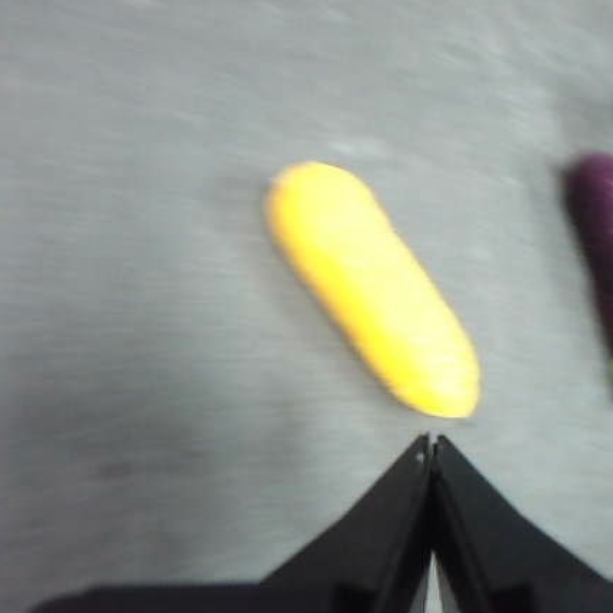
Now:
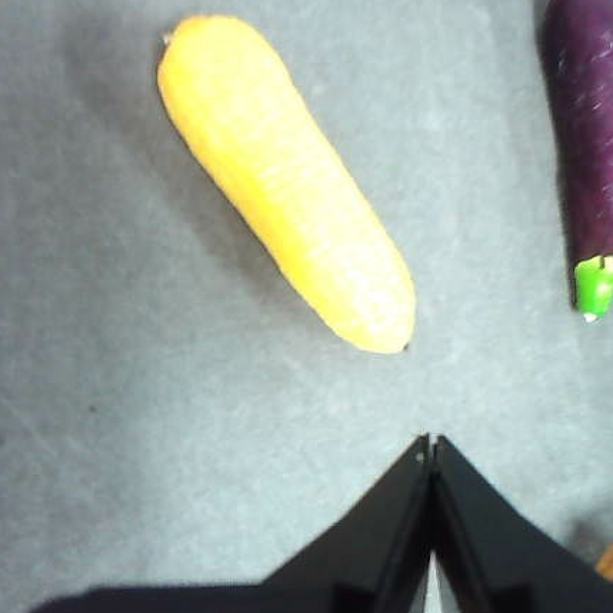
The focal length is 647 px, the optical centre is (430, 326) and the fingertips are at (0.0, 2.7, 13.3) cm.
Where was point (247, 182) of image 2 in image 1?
[334, 279]
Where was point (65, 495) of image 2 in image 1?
[155, 528]
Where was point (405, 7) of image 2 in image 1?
[458, 178]
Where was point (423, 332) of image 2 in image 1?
[483, 413]
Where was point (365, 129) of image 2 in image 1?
[430, 257]
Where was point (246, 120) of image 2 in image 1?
[338, 230]
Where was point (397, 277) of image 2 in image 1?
[459, 349]
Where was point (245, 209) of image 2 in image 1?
[331, 303]
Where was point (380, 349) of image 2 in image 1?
[446, 411]
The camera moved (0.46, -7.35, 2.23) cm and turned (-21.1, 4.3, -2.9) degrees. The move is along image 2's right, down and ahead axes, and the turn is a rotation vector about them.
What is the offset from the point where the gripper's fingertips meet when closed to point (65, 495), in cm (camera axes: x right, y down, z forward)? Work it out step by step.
Same point in image 1: (155, 528)
Lens distortion: small
Corrected for the turn = (155, 528) rotated by (21.1, -4.3, 2.9) degrees = (104, 271)
Parallax in y = 271 - 495 = -224 px
Pixels from centre = 271 - 326 = -55 px
Depth = (focal length × move down - pixels from centre × move ahead) / parallax = (647 × (-7.35) - (-55) × 2.23) / (-224) = (-4755.45 - (-122.65)) / (-224) = -4632.8 / (-224) = 20.7 cm
Right of the camera = (x - centre x) × depth / focal length = (65 - 430) × 20.7 / 647 = -11.7 cm
Down from the camera = (y - centre y) × depth / focal length = (495 - 326) × 20.7 / 647 = 5.4 cm
From the fingertips = (right, down, depth) - fingertips = (-11.7, 5.4, 20.7) - (0.0, 2.7, 13.3) = (-11.7, 2.7, 7.4) cm
Between the fingers? no
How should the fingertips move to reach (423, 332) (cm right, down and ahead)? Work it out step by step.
Same point in image 1: (483, 413)
Lens distortion: small
Corrected for the turn = (483, 413) rotated by (21.1, -4.3, 2.9) degrees = (436, 173)
Parallax in y = 173 - 332 = -159 px
Pixels from centre = 173 - 326 = -153 px
Depth = (focal length × move down - pixels from centre × move ahead) / parallax = (647 × (-7.35) - (-153) × 2.23) / (-159) = (-4755.45 - (-341.19)) / (-159) = -4414.26 / (-159) = 27.8 cm
Right of the camera = (x - centre x) × depth / focal length = (423 - 430) × 27.8 / 647 = -0.3 cm
Down from the camera = (y - centre y) × depth / focal length = (332 - 326) × 27.8 / 647 = 0.3 cm
From the fingertips = (right, down, depth) - fingertips = (-0.3, 0.3, 27.8) - (0.0, 2.7, 13.3) = (-0.3, -2.4, 14.5) cm
Between the fingers? no
